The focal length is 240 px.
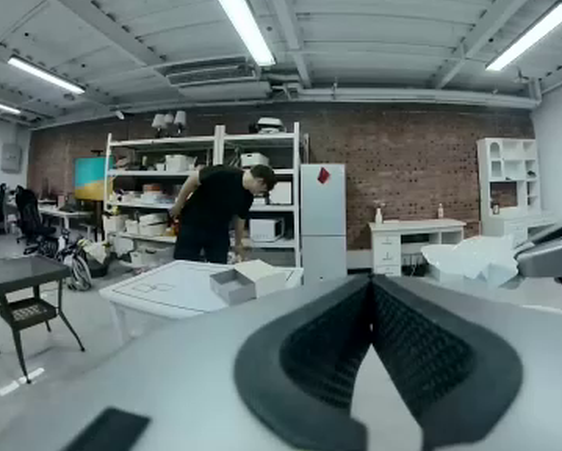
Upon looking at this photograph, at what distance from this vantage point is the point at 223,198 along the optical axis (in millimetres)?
2145

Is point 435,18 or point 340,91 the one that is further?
point 340,91

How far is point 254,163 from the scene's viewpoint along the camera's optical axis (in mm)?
2910

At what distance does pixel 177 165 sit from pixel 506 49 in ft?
13.186

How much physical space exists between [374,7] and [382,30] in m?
0.382

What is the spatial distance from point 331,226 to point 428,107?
2.298 metres

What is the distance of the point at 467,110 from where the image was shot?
98.75 inches

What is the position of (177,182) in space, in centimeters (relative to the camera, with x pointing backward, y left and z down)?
(-373.9, 160.9, -59.8)

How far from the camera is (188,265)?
150.1cm

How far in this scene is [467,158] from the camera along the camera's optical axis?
2.640 meters

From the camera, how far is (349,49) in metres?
2.145

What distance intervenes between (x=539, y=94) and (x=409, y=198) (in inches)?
107.55

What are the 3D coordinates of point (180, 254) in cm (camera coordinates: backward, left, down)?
(-227.8, 90.8, 27.8)

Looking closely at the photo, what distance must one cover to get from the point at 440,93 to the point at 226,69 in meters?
2.824

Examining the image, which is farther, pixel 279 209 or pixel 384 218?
pixel 384 218

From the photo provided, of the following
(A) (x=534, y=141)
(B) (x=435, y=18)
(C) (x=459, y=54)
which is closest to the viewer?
(B) (x=435, y=18)

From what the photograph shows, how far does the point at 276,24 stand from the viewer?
74.78 inches

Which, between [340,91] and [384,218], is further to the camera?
[384,218]

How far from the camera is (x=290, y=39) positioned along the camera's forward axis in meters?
1.904

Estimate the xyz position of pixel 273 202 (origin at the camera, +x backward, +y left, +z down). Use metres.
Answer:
(-2.889, 0.097, -0.264)

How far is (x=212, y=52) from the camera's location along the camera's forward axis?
99.36 inches

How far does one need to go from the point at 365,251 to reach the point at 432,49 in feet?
9.282

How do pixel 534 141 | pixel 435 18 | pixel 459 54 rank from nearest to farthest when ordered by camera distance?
pixel 435 18
pixel 459 54
pixel 534 141
